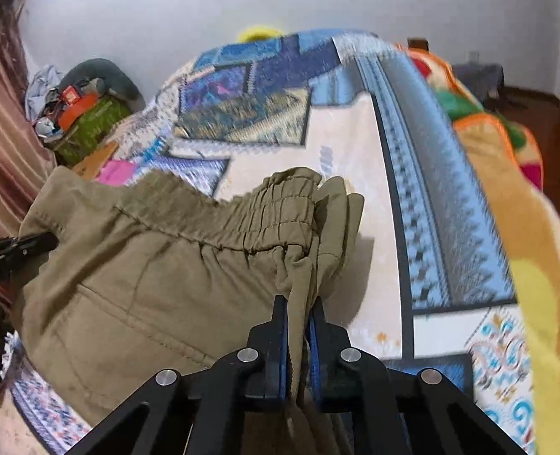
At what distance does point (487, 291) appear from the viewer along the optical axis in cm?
13.0

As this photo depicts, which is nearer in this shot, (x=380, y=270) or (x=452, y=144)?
(x=380, y=270)

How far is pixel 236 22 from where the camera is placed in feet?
3.55

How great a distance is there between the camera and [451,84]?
0.25 metres

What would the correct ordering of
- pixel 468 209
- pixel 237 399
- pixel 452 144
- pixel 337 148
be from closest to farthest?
1. pixel 237 399
2. pixel 468 209
3. pixel 452 144
4. pixel 337 148

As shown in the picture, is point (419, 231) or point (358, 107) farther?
point (358, 107)

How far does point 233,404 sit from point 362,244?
0.16 meters

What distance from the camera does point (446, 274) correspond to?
15.2 centimetres

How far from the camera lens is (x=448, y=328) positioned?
128 mm

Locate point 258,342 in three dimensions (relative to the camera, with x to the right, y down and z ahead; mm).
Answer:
(-7, 38, 80)

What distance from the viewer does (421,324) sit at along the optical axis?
138 millimetres

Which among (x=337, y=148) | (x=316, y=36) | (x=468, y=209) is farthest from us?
(x=316, y=36)

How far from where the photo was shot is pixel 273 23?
108.6cm

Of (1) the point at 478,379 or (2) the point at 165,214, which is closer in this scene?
(1) the point at 478,379

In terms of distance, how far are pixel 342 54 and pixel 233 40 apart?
1136 mm

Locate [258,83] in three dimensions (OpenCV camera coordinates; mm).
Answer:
(-50, -319, 514)

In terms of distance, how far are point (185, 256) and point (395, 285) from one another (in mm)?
139

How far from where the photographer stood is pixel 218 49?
64.9 centimetres

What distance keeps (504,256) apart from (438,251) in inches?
2.21

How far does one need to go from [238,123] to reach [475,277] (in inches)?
12.41

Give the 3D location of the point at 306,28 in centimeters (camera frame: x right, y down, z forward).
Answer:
(12.5, -107.9, 110.2)

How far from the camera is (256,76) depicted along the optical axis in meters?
0.54

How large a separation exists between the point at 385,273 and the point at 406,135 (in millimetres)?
165
